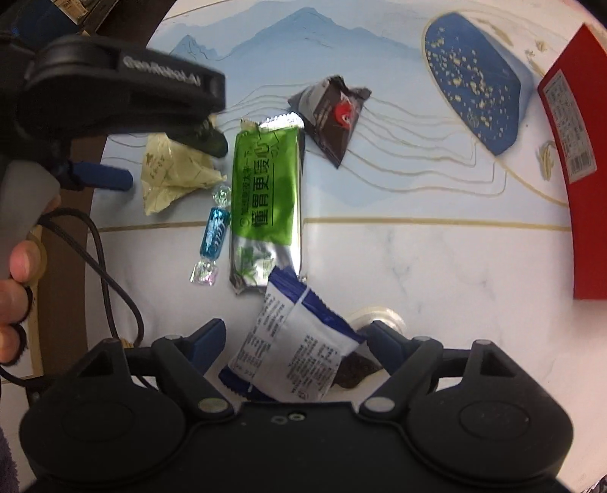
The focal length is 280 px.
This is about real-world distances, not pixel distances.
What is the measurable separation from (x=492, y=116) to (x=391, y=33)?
0.395 feet

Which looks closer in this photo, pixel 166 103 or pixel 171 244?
pixel 166 103

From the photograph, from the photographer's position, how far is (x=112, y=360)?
0.220ft

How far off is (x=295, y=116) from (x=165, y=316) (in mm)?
173

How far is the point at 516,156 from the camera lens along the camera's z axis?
165mm

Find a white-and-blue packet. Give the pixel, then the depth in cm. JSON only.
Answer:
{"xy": [300, 349], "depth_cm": 14.5}

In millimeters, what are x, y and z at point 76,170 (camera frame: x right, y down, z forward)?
(-151, -59, 140)

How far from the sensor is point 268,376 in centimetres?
15.1

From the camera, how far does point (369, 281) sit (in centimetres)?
17.5

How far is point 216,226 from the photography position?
0.183 metres

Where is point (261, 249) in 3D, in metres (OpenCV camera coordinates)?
(-0.022, -0.005, 0.166)

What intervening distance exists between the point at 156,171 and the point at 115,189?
0.170 feet

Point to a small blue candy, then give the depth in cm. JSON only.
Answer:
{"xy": [214, 231], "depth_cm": 18.3}

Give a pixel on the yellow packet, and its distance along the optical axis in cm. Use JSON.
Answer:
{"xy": [171, 178], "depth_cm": 16.5}

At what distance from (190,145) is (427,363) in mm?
148

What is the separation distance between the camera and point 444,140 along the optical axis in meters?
0.176

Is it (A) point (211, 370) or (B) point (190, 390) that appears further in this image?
(A) point (211, 370)

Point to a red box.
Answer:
(581,171)

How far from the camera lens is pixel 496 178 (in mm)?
167

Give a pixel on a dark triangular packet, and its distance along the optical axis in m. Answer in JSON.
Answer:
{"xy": [334, 114], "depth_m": 0.156}

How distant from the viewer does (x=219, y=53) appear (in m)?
0.216

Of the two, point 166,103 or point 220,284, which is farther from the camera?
point 220,284

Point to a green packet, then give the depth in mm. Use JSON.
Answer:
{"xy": [269, 190], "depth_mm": 170}
